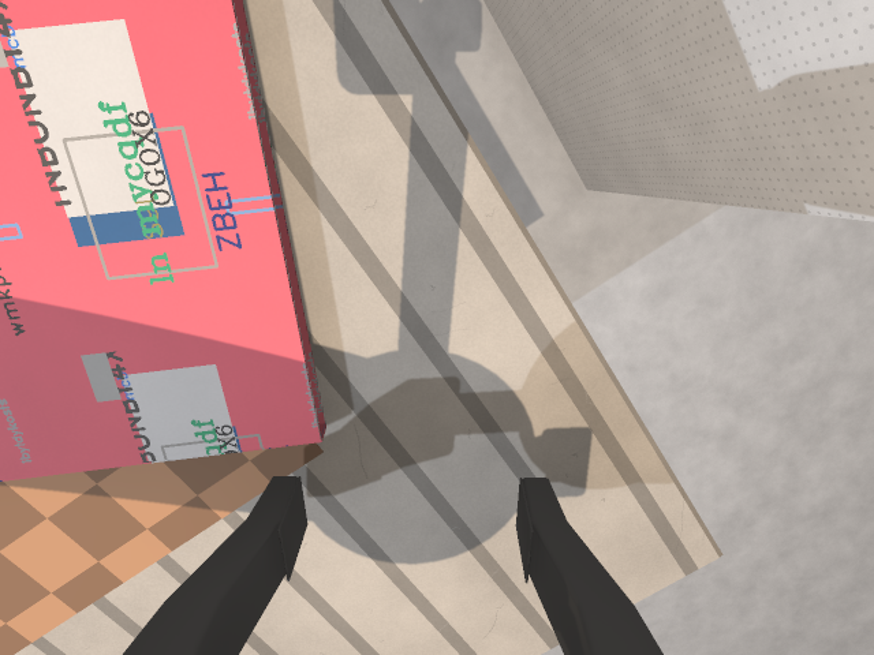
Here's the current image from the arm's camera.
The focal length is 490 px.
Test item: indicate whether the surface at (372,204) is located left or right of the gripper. I'd say left.
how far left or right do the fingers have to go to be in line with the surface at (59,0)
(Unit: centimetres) Should be 7.7 centimetres left.
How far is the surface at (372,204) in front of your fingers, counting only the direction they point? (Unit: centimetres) 2.3 centimetres along the approach axis.
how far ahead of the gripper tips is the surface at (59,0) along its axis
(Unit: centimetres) It's 1.2 centimetres.
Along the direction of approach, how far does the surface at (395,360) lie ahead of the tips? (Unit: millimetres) Approx. 17 millimetres.
